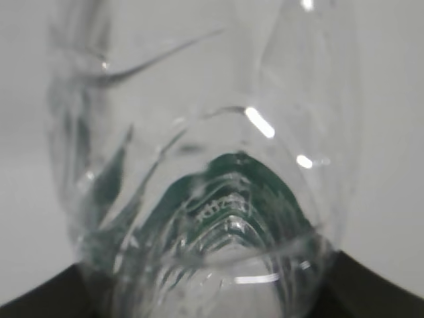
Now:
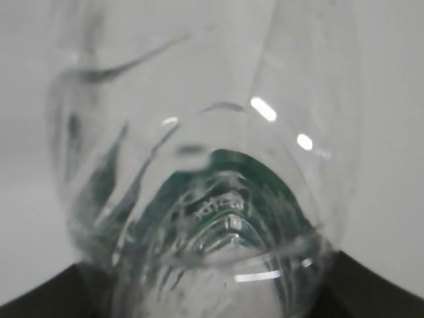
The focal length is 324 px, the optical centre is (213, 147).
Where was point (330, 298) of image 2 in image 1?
on the gripper
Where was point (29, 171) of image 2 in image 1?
[18, 154]
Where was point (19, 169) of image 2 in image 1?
[9, 151]
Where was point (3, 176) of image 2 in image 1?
out of view
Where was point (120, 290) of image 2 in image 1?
on the gripper
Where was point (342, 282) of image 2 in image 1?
on the gripper
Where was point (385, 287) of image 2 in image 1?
on the gripper
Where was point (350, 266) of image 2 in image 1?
on the gripper
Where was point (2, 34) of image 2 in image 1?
[4, 13]
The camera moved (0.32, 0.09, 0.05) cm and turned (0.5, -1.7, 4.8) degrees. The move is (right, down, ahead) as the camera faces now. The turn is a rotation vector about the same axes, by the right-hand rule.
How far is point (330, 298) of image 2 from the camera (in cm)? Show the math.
In image 1: it moves with the camera, so can't triangulate
Estimated depth ~ 6.6 cm
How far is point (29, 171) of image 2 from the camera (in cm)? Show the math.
In image 1: (18, 154)
Lens distortion: small
With the camera's turn undone = (18, 154) rotated by (-0.5, 1.7, -4.8) degrees = (32, 172)
Parallax in x = 32 - 29 = 3 px, too small to triangulate
Estimated depth ~ 27.6 cm
